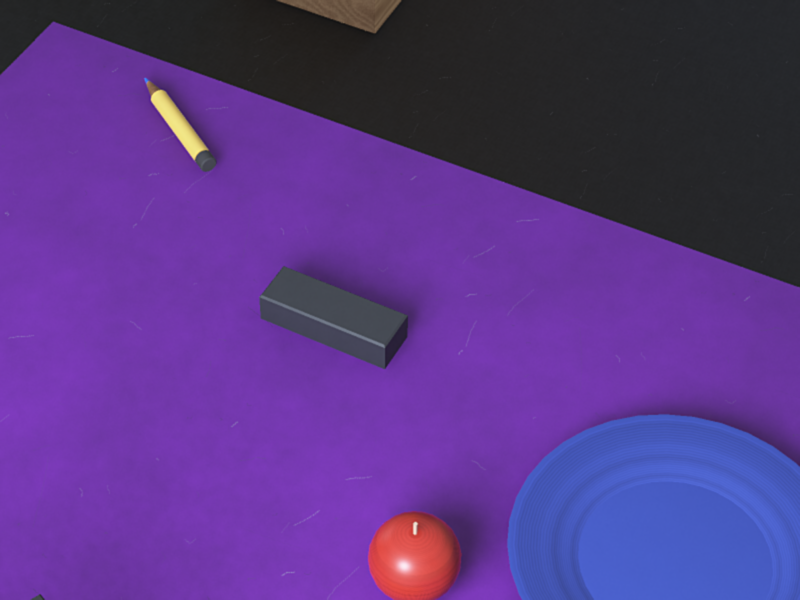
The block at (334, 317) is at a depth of 4.5 feet.
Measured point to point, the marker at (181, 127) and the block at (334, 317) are 0.8 feet apart.
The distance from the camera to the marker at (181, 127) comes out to 5.0 feet.
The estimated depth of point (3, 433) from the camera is 4.4 feet.
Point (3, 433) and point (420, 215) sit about 1.2 feet from each other.
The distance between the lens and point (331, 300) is 4.6 feet.
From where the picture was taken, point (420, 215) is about 4.9 feet away.
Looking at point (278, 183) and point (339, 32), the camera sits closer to point (278, 183).
